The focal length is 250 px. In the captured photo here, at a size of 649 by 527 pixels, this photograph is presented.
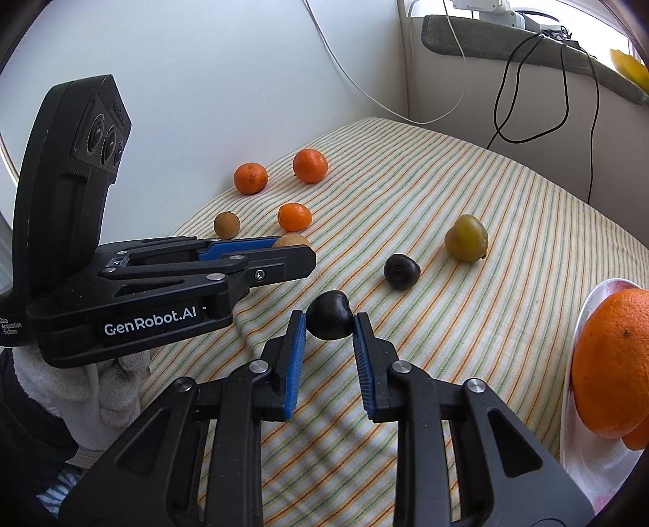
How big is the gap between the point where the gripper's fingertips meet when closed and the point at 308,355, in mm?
26

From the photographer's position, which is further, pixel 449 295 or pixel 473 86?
pixel 473 86

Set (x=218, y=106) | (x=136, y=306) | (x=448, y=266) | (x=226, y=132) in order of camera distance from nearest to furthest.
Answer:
(x=136, y=306) < (x=448, y=266) < (x=218, y=106) < (x=226, y=132)

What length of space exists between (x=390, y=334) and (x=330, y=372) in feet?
0.136

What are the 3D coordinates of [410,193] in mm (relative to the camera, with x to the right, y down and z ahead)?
(78, -58, 221)

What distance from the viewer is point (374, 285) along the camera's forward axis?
0.164 meters

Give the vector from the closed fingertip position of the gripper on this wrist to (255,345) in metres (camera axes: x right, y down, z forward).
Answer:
(-0.045, 0.018, 0.013)

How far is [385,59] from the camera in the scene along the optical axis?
1.109 feet

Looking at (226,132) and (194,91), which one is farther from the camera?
(226,132)

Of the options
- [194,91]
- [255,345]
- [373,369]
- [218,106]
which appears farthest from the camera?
[218,106]

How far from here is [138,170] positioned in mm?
197

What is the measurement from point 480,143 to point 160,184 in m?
0.487

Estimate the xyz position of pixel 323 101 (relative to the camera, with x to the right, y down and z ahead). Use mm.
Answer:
(-5, -224, 315)

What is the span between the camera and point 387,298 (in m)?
0.155

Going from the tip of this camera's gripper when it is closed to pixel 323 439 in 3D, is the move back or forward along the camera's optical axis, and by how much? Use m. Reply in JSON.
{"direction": "back", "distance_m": 0.027}

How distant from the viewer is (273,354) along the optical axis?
0.286ft

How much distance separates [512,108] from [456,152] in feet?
0.575

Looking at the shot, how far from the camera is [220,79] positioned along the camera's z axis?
0.677 ft

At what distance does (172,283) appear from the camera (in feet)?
0.234

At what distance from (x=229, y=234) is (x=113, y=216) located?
0.147m

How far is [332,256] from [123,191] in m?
0.231

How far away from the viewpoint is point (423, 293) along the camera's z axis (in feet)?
0.503

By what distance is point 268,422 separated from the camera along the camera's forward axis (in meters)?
0.112

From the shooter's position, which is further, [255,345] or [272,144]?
[272,144]

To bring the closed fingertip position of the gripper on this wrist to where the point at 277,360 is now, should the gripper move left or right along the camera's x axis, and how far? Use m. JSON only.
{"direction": "left", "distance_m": 0.019}

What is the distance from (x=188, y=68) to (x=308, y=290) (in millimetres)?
256

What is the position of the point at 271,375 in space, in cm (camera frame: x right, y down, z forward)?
(-1.8, 4.0, 7.5)
